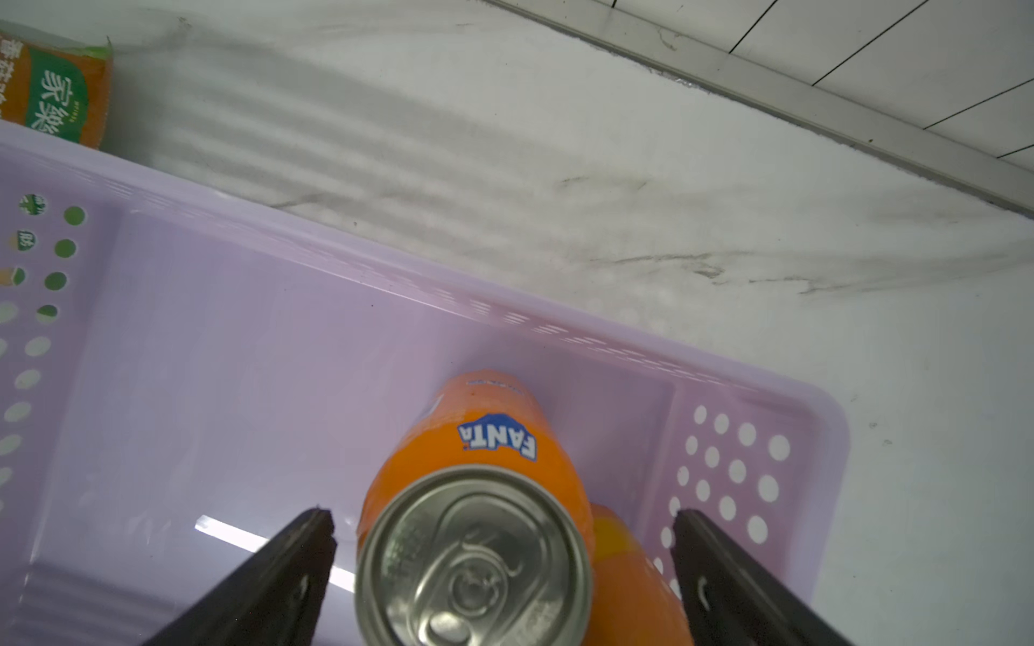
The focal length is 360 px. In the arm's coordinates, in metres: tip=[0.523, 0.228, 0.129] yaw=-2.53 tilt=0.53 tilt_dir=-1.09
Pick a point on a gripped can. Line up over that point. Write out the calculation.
Gripped can: at (475, 521)
Where the gripper would land: (507, 529)
Error right in the picture ~ -0.008 m
Error up in the picture ~ 0.007 m
Picture right, in the arm's axes = (cos(yaw), sin(yaw)) = (cos(-2.53), sin(-2.53)) = (-0.819, -0.574)
Picture up, in the arm's axes = (-sin(yaw), cos(yaw)) = (0.574, -0.819)
Move = error right * picture right + error up * picture up = -0.008 * (-0.819, -0.574) + 0.007 * (0.574, -0.819) = (0.011, -0.001) m
Target = tip + move = (0.523, 0.228) + (0.011, -0.001) = (0.534, 0.227) m
Distance to move = sqrt(0.011**2 + (-0.001)**2) = 0.011 m
Already lined up (within 0.02 m)? 0.011 < 0.02, so yes
